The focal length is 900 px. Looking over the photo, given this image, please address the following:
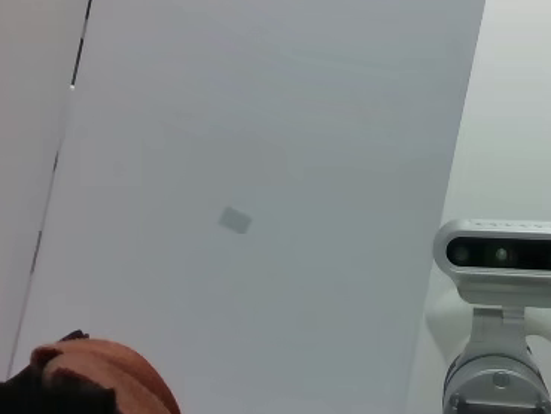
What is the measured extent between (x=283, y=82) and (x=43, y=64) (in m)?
0.24

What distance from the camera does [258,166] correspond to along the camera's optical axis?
36.27 inches

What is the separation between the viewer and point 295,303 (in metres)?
0.90

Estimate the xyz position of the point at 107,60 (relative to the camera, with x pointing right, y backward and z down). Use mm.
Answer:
(-175, -957, -154)

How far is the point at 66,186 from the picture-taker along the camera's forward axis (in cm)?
95.0

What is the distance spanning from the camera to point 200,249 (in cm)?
92.3

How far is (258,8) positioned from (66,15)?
7.66 inches

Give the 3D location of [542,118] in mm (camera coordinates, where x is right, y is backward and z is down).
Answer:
(579, -1962, -192)

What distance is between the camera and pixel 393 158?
0.90 meters

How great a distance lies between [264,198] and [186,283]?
0.383ft

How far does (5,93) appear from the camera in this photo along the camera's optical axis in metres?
0.85

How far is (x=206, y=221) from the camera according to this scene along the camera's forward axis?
3.034 ft

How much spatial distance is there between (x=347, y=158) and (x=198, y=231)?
0.553ft

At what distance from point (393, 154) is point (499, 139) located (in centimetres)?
113.6

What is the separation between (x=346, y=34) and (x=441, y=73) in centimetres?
10.4

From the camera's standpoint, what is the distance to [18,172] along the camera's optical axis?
89.8 centimetres

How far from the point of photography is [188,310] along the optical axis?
91.9cm

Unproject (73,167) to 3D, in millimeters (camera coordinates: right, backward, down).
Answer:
(-210, -951, -41)
